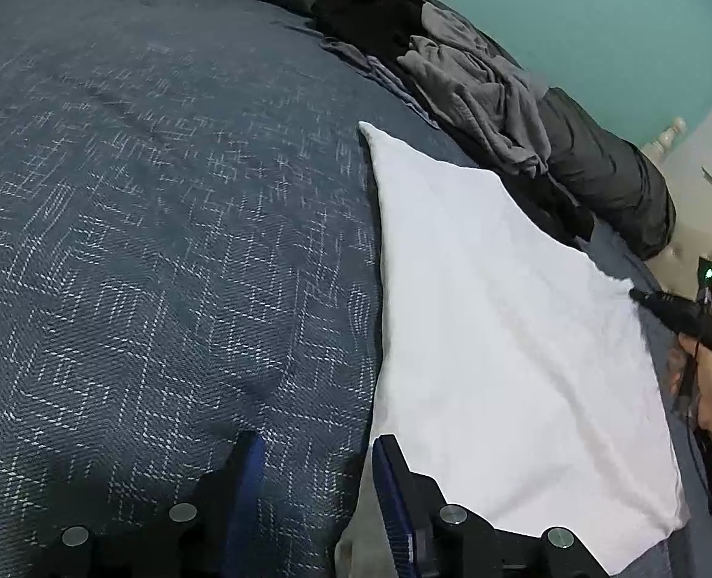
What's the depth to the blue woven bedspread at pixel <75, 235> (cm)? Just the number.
10.5
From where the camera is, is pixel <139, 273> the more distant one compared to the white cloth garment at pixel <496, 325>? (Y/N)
N.
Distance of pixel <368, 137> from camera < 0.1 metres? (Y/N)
N.
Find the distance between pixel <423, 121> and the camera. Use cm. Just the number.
46.2
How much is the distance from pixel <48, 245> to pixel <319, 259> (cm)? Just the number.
11.4
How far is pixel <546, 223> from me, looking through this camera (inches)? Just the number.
16.3
